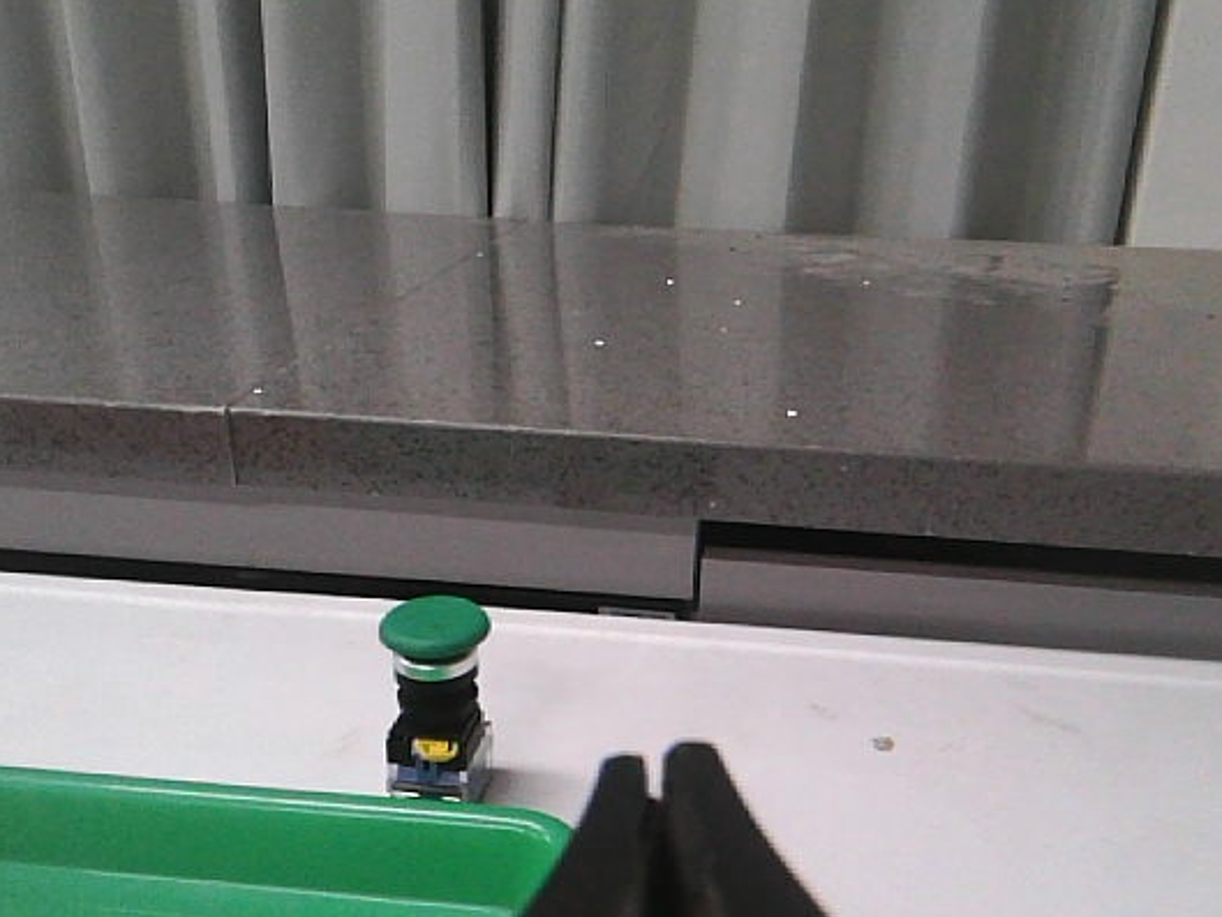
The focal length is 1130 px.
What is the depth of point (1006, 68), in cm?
93.8
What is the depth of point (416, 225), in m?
0.975
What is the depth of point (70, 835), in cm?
38.7
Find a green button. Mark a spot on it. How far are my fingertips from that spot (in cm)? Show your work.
Where the fingertips would meet: at (678, 837), depth: about 11.7 cm
Green button: at (437, 627), depth: about 39.4 cm
Ahead = object depth - fingertip depth = 39.4 - 11.7 = 27.7 cm
Right of the fingertips: about -7.6 cm
Down from the fingertips: about 0.3 cm
Total distance = sqrt(ahead^2 + right^2 + down^2) = sqrt(27.7^2 + (-7.6)^2 + 0.3^2) = 28.7 cm
